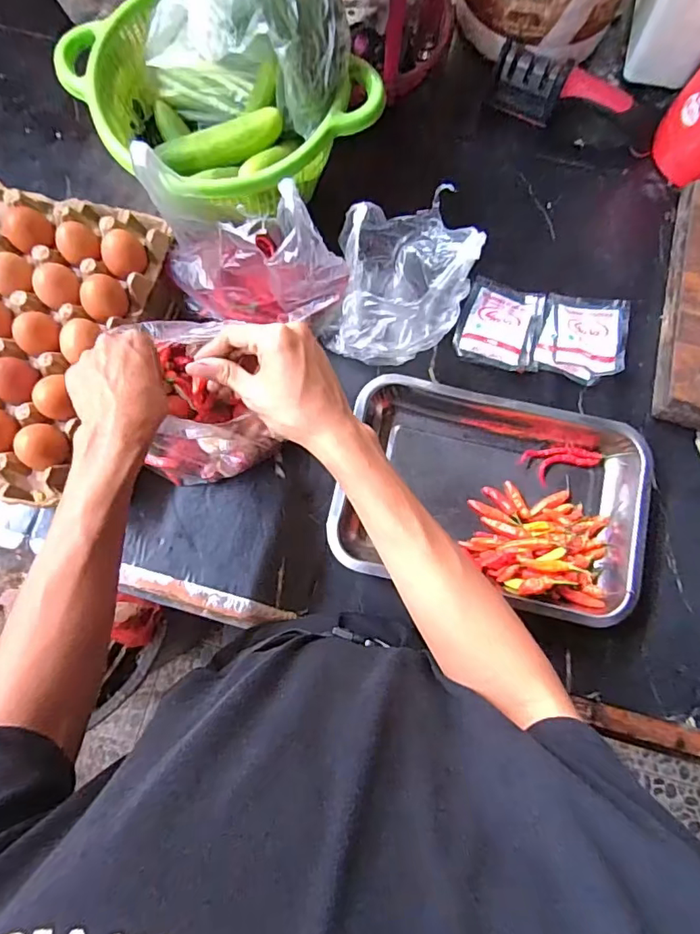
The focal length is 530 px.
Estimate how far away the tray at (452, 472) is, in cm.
53.5
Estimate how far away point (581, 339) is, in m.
0.573
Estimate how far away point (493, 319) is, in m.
0.579
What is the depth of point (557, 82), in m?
0.603
